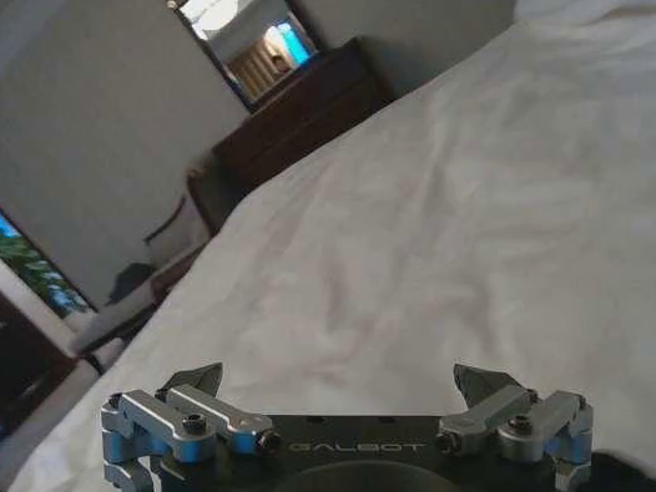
Query: Guess how far pixel (131, 203) is from the lens. A rough figure will do.
Result: 3.87 meters
Query: Note to self: check how much farther pixel (236, 26) is from the camera than pixel (627, 373). A rough figure will do.
Result: 3.00 meters
Query: In this image, is pixel (525, 162) over 0.8 meters away from the camera? (yes/no)
Result: no
Query: Pixel (313, 102) is how far from the camera? A rough figure will do.
Result: 2.94 meters
